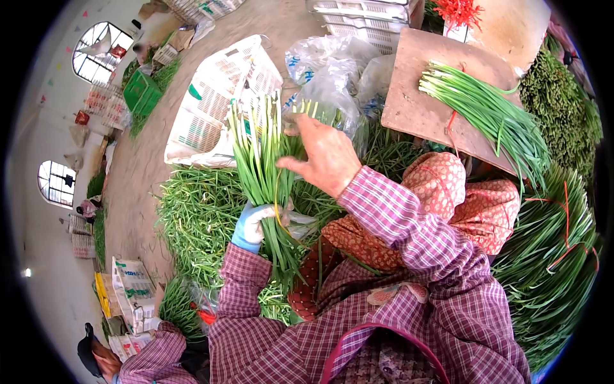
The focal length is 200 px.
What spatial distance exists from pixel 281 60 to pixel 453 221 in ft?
4.036

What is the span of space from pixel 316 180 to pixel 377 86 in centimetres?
58.7

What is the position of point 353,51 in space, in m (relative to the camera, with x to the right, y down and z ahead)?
(0.208, -0.632, 0.737)

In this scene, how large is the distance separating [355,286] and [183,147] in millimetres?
982

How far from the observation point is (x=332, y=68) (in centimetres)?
49.7

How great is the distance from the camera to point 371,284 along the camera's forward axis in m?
0.359

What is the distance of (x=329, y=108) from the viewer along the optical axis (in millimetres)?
567

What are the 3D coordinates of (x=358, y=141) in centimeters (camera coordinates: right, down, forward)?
(18.6, -17.3, 70.9)

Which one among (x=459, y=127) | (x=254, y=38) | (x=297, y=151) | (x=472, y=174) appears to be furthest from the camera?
(x=254, y=38)

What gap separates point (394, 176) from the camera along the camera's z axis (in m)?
0.651

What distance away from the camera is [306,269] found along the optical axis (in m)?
0.481

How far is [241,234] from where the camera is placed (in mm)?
339

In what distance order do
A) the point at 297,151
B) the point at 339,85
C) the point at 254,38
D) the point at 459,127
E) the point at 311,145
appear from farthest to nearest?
the point at 254,38
the point at 339,85
the point at 459,127
the point at 297,151
the point at 311,145

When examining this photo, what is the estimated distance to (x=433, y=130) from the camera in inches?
14.17

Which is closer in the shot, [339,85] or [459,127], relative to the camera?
[459,127]

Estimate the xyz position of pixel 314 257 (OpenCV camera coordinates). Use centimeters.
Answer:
(1.5, 18.5, 49.8)

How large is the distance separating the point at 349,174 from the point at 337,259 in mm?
326

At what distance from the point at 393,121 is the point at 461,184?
0.665 feet

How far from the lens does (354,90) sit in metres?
0.812

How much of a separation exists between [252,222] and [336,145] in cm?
19.3

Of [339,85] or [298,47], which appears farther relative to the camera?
[298,47]

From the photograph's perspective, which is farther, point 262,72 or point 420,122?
point 262,72

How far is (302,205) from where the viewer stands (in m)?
0.802
